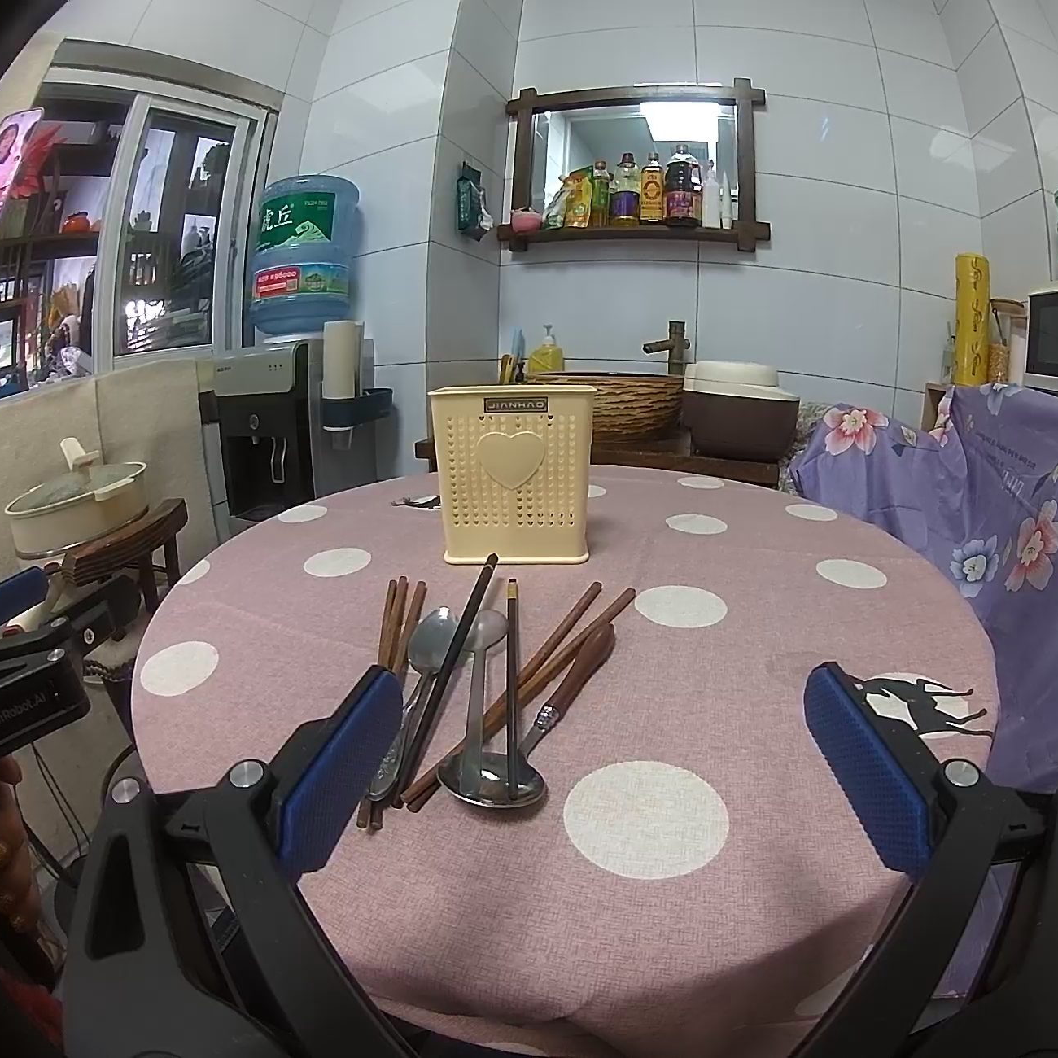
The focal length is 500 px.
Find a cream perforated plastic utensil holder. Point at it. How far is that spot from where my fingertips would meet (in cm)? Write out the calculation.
Where the fingertips would meet: pixel (606, 663), depth ≈ 12.9 cm
Cream perforated plastic utensil holder: pixel (511, 485), depth ≈ 42.1 cm
Forward = object depth - fingertip depth = 42.1 - 12.9 = 29.2 cm
Right of the fingertips ≈ -7.8 cm
Down from the fingertips ≈ -7.1 cm
Distance = √(forward² + right² + down²) = √(29.2² + (-7.8)² + (-7.1)²) = 31.0 cm
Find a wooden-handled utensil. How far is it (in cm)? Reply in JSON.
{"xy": [581, 666], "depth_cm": 28.4}
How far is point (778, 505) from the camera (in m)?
0.642
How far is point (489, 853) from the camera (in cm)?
16.6
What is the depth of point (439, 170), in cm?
93.9
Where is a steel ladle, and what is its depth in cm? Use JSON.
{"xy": [492, 778], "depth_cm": 18.9}
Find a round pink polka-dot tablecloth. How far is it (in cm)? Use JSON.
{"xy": [763, 896], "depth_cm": 14.4}
